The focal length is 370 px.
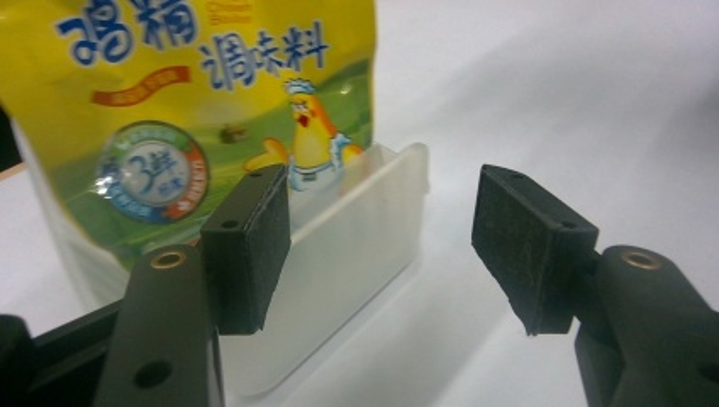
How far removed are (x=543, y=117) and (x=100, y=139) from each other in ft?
0.966

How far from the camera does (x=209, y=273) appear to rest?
0.255 ft

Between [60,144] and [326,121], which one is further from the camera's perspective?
[326,121]

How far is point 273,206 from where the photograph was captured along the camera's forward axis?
9.8 cm

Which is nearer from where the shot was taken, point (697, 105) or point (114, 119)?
point (114, 119)

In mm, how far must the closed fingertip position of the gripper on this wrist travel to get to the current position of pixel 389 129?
213

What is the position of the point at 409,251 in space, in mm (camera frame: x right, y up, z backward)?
(28, -27, -208)

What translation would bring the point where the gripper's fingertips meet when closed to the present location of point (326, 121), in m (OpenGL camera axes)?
(-0.021, 0.036, -0.072)

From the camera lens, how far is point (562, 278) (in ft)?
0.255

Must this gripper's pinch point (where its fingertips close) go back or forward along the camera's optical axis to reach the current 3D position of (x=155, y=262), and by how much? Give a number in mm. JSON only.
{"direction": "back", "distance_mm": 32}

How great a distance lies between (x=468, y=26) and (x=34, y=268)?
19.02 inches

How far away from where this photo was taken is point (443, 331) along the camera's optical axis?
18.3 cm

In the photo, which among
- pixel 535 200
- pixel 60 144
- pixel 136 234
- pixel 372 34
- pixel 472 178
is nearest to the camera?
pixel 535 200

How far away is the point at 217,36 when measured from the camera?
0.473ft

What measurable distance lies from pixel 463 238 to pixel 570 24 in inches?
13.39

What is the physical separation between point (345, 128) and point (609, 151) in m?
0.196

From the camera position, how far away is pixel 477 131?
0.293 m

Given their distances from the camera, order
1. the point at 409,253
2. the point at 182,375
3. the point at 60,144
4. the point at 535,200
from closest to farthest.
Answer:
the point at 182,375, the point at 535,200, the point at 60,144, the point at 409,253

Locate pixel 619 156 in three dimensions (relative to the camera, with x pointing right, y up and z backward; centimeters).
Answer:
(17.9, 3.2, -25.1)

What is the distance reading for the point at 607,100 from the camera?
299 mm

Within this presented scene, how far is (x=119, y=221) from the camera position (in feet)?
0.495

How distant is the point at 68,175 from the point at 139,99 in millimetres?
39

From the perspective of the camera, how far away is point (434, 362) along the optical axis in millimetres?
173

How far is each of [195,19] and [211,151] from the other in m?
0.051

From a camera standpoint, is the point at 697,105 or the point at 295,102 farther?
the point at 697,105

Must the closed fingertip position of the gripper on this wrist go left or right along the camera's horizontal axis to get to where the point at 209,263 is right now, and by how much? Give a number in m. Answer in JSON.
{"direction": "left", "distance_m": 0.037}

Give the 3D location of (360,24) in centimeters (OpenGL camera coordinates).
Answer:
(0.0, 8.4, -17.3)
